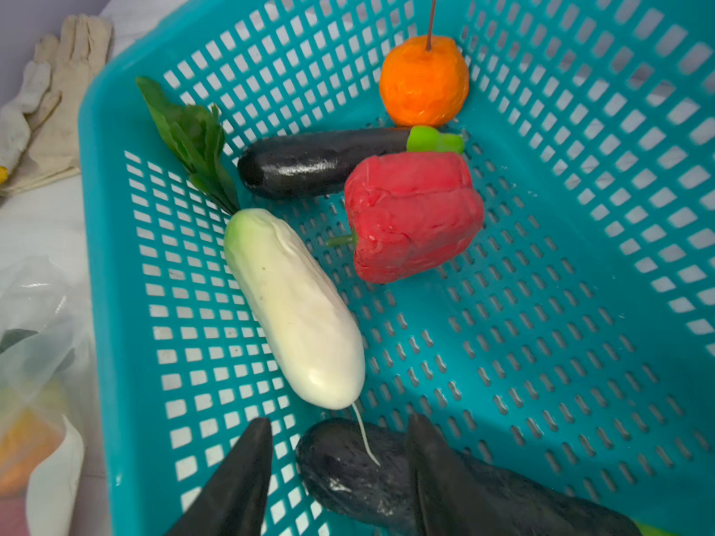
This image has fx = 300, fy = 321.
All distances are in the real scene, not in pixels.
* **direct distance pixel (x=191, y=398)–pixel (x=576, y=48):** 23.4 centimeters
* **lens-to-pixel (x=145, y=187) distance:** 16.4 centimeters
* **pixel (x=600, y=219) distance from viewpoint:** 17.3 centimeters
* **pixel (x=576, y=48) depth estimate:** 14.8 centimeters
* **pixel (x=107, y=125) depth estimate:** 16.0 centimeters
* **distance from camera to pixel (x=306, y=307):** 16.4 centimeters
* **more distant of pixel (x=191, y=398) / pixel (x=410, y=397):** pixel (x=410, y=397)
